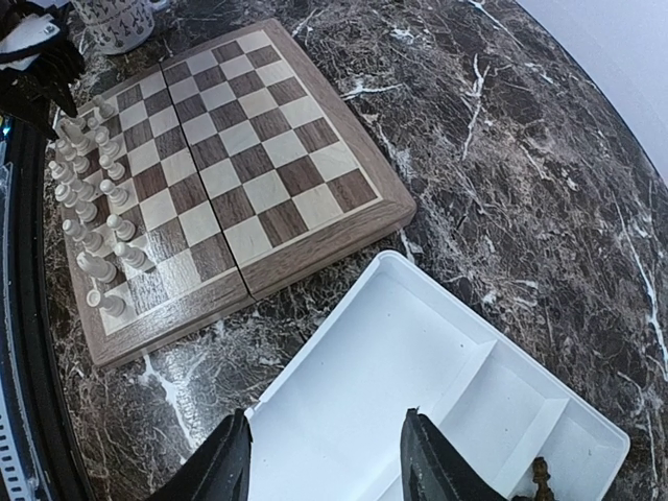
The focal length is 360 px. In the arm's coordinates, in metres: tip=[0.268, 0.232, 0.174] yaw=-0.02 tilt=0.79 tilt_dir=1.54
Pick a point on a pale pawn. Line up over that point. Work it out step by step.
Pale pawn: pixel (112, 305)
Where the gripper would land: (324, 397)
Error right in the picture ≈ -0.163 m
Error up in the picture ≈ 0.059 m
Picture right, in the arm's axes = (cos(yaw), sin(yaw)) = (cos(-0.02), sin(-0.02)) = (1.000, -0.020)
Picture up, in the arm's axes = (-sin(yaw), cos(yaw)) = (0.020, 1.000)
Move = error right · picture right + error up · picture up = -0.163 · (1.000, -0.020) + 0.059 · (0.020, 1.000) = (-0.162, 0.062) m
Goal = tip + move = (0.268, 0.232) + (-0.162, 0.062) = (0.106, 0.294) m
Distance to move = √((-0.162)² + 0.062²) = 0.173 m
Lined up to begin with (within 0.02 m)? 0.173 ≥ 0.02, so no
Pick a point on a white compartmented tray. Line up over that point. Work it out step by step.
White compartmented tray: pixel (400, 344)
Where the gripper would land: (324, 397)
Error right in the picture ≈ 0.056 m
Error up in the picture ≈ 0.038 m
Picture right, in the arm's axes = (cos(yaw), sin(yaw)) = (cos(-0.02), sin(-0.02)) = (1.000, -0.020)
Picture up, in the arm's axes = (-sin(yaw), cos(yaw)) = (0.020, 1.000)
Move = error right · picture right + error up · picture up = 0.056 · (1.000, -0.020) + 0.038 · (0.020, 1.000) = (0.057, 0.037) m
Goal = tip + move = (0.268, 0.232) + (0.057, 0.037) = (0.325, 0.269) m
Distance to move = √(0.057² + 0.037²) = 0.068 m
Lined up to begin with (within 0.02 m)? 0.068 ≥ 0.02, so no
